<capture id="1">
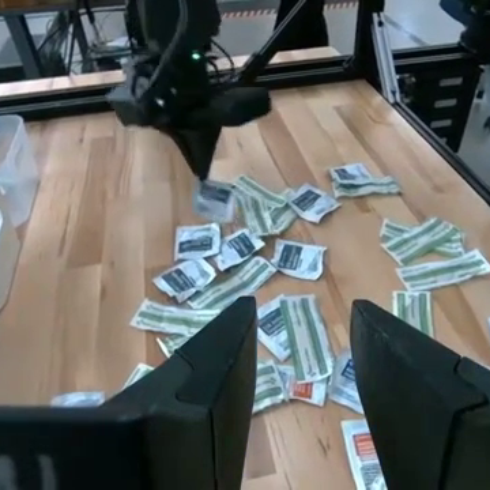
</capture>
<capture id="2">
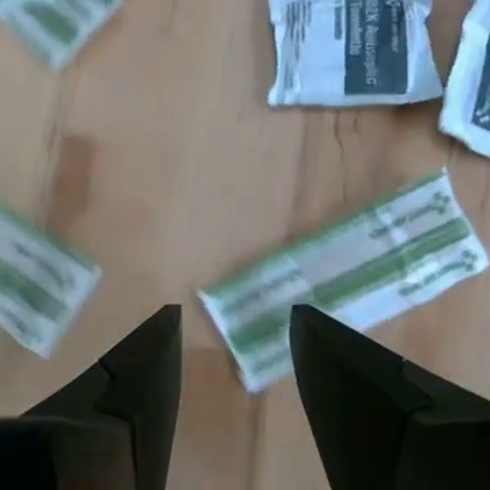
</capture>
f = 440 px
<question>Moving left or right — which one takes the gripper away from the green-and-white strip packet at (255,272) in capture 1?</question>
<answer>Right.</answer>
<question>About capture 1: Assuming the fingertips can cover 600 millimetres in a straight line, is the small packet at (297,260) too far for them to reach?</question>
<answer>No.</answer>
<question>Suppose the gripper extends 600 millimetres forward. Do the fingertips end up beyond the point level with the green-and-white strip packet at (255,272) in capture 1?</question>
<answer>Yes.</answer>
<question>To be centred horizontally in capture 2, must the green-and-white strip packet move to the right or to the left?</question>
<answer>Left.</answer>
